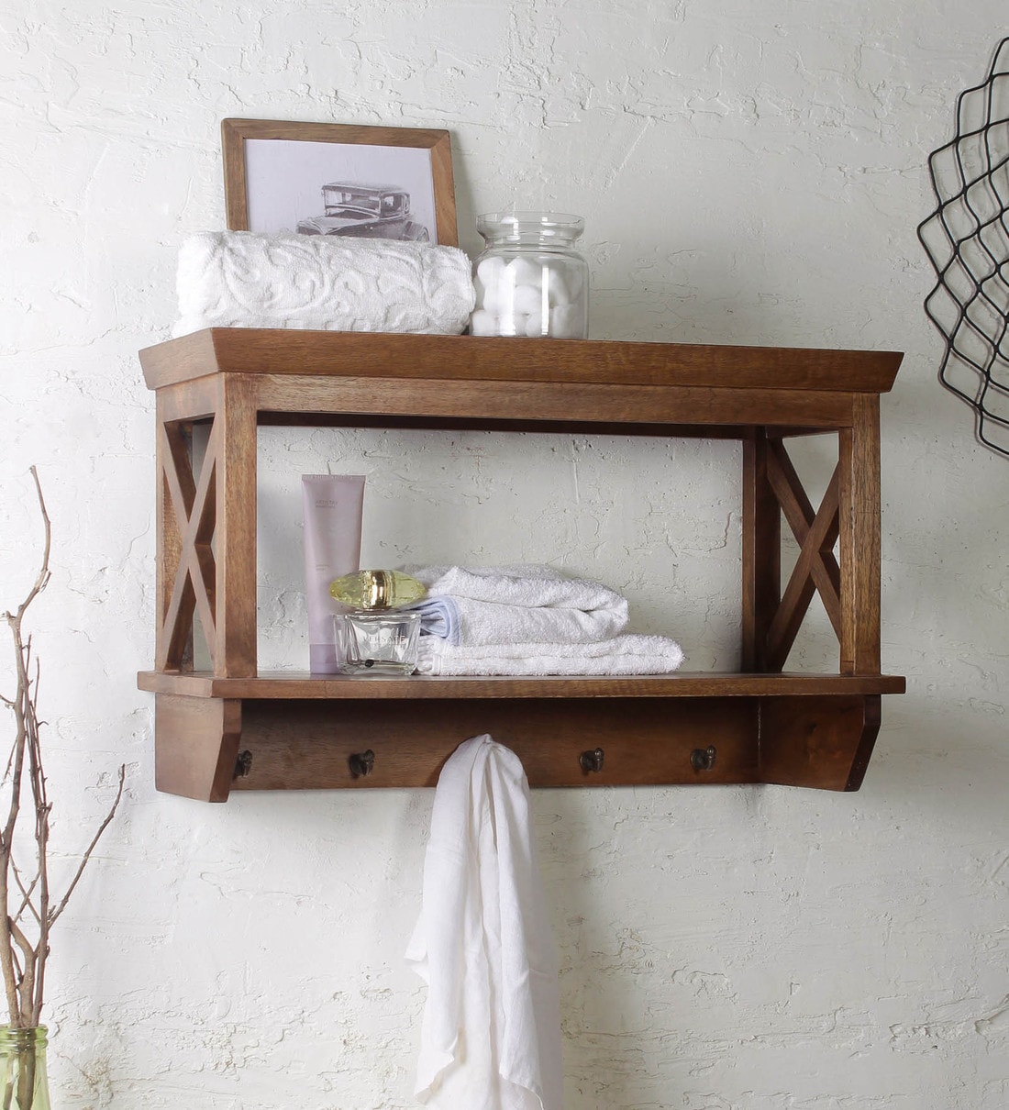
Operator: width of the perfume bottle at column 378, row 623?
Robot: 0.07 metres
Operator: width of the glass jar with lid at column 531, row 276?
Robot: 0.10 metres
Operator: width of the lotion tube at column 330, row 554?
Robot: 0.05 metres
Operator: Measure the glass jar lid at column 531, row 227 for me, longest side.
Robot: 0.09 metres
Operator: What depth would a depth sensor at the camera report for the glass jar with lid at column 531, row 276?
Robot: 1.73 metres
Operator: I'd like the real length of the folded white towel at column 321, row 284, please.
Robot: 0.24 metres
Operator: What would a ruler say the lotion tube at column 330, row 554 is, lengthwise?
Robot: 0.17 metres
Operator: Compute the real length of the vintage car photograph at column 339, row 180.
Robot: 0.20 metres
